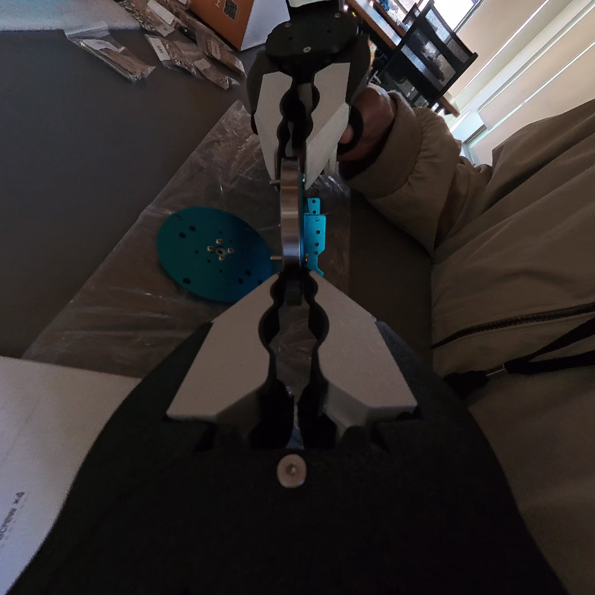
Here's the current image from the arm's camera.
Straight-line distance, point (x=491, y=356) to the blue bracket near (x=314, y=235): 20 cm.
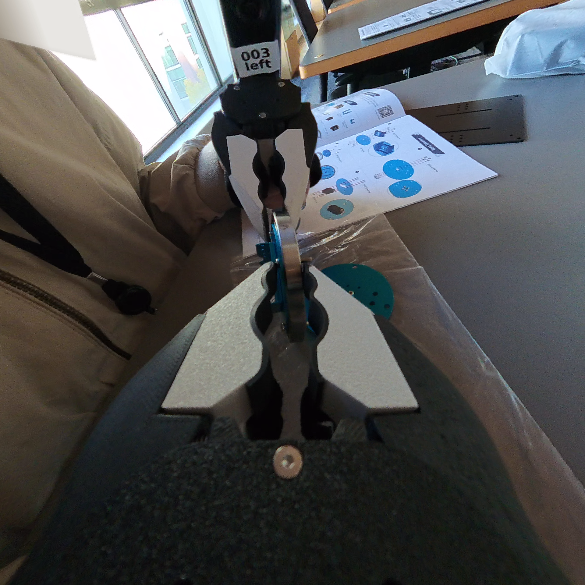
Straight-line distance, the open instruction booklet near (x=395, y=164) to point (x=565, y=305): 24 cm.
